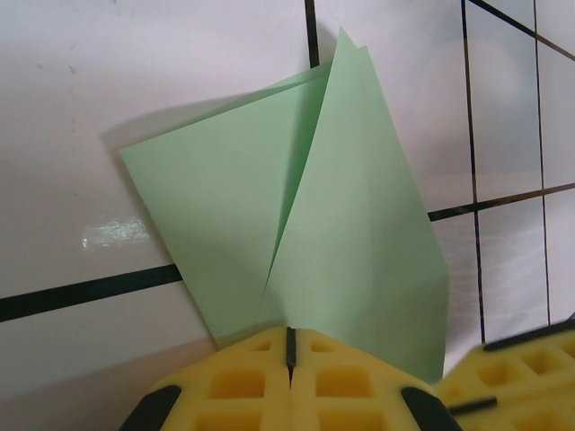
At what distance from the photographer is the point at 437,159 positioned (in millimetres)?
148

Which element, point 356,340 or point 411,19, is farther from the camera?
point 411,19

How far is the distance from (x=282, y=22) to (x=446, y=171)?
95 millimetres

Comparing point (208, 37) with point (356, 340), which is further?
point (356, 340)

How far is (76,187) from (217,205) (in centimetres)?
3.0

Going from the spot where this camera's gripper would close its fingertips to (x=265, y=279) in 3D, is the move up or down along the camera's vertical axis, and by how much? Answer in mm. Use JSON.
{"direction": "up", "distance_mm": 18}

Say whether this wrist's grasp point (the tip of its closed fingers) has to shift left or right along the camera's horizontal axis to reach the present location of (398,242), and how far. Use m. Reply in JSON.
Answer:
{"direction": "right", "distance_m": 0.040}

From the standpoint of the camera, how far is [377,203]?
0.123m

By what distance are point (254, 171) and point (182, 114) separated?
23 millimetres

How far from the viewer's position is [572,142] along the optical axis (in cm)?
27.6

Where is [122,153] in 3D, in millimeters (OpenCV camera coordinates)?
(-33, -13, 72)

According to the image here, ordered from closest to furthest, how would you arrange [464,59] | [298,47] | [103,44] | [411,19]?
[103,44] → [298,47] → [411,19] → [464,59]

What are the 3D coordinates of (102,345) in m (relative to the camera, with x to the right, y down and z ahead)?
(-0.036, 0.025, 0.070)

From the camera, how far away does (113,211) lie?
0.233 feet

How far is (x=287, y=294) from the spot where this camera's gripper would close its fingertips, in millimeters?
14

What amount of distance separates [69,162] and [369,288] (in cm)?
9.4

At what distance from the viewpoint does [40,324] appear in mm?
63

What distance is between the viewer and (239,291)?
8.9 centimetres

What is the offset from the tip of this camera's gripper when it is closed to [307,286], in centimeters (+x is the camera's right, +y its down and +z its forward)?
(0.5, -1.4, 0.9)

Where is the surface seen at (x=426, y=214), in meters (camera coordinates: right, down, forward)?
(0.056, -0.001, 0.142)

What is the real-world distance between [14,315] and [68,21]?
5.5 centimetres

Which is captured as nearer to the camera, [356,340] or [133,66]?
[133,66]

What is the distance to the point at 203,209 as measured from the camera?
8.3cm

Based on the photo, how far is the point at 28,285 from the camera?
0.062 metres

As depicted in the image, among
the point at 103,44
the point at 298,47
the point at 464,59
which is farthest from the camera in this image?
the point at 464,59

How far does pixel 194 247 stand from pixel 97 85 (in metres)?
0.039

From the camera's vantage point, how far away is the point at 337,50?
0.111m
